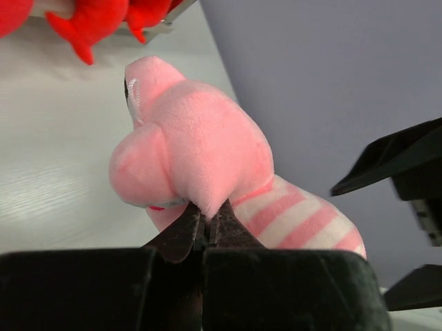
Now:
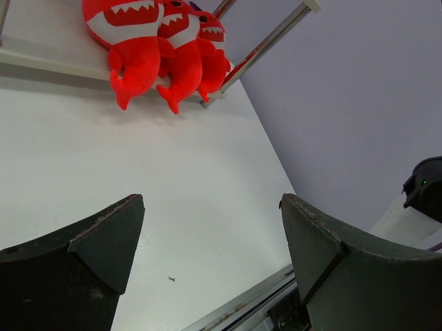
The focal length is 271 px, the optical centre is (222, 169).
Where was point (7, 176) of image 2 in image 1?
out of view
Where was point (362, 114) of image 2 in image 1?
[348, 66]
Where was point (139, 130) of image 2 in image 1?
[23, 94]
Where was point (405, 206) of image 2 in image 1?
moved
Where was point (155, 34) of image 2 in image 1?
out of view
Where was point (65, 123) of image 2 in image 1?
out of view
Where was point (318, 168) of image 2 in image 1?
[286, 127]
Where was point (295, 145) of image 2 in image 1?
[263, 96]
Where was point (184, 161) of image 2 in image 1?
[108, 138]
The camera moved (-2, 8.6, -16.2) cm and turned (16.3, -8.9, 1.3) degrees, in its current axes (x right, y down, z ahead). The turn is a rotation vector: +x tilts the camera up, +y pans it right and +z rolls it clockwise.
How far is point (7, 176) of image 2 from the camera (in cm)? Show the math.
Same point in image 1: out of view, so can't triangulate
Depth by eye ~ 32.4 cm
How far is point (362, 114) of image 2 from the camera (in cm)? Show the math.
Same point in image 1: (348, 66)
Lens distortion: small
With the camera's turn undone = (348, 66) rotated by (-16.3, 8.9, -1.3) degrees = (391, 139)
Shift in x = 391 - 362 = 29 px
Pixels from centre = 391 - 222 = 169 px
Depth = (focal length * move right - pixels from centre * move ahead) / shift = (271 * (-2) - 169 * (-16.2)) / 29 = (-542 - (-2737.8)) / 29 = 2195.8 / 29 = 75.7 cm
